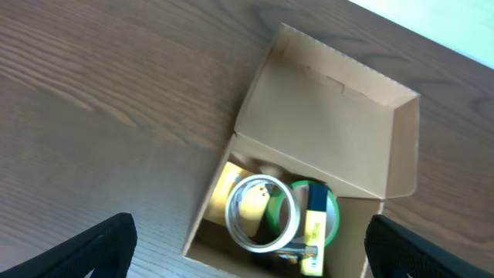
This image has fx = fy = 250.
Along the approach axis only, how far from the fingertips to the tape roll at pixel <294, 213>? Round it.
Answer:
roughly 13 centimetres
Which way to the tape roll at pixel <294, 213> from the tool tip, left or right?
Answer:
right
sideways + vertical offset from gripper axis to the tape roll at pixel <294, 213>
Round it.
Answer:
right by 5 centimetres / down by 12 centimetres
